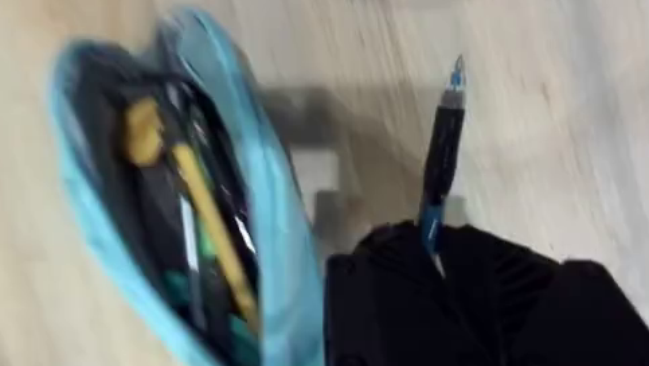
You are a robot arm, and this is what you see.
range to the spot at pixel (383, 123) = 298 mm
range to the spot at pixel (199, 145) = 266 mm
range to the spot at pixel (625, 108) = 291 mm
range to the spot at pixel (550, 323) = 132 mm
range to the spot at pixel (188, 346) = 211 mm
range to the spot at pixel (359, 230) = 303 mm
